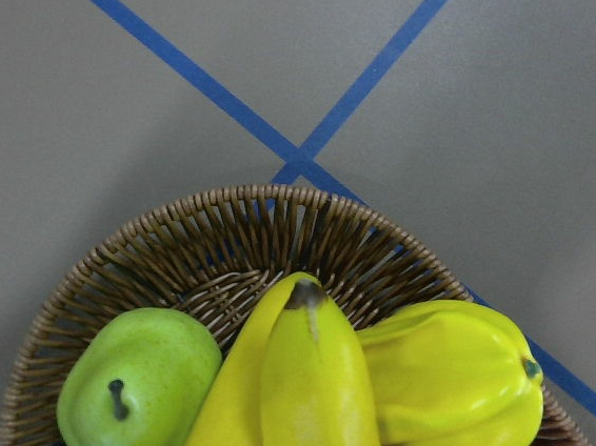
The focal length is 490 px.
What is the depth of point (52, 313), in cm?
22.2
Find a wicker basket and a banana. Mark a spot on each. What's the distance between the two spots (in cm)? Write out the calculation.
Wicker basket: pixel (201, 256), depth: about 24.6 cm
Banana: pixel (316, 401), depth: about 15.5 cm
Gap in the image plane: about 6.3 cm
Depth gap = 24.6 - 15.5 = 9.1 cm
Straight-line distance = sqrt(gap in the image plane^2 + depth gap^2) = sqrt(6.3^2 + 9.1^2) = 11.1 cm
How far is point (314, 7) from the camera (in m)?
0.27
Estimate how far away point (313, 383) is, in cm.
15.5
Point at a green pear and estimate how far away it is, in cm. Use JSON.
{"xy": [134, 390], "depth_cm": 17.6}
